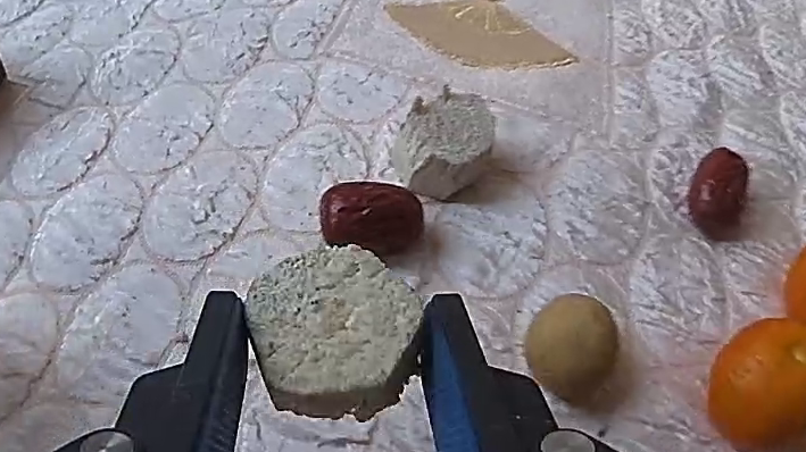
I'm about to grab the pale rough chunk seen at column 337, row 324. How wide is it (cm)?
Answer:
It measures about 2.8 cm.
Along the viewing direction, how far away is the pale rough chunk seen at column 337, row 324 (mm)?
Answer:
Approximately 114 mm.
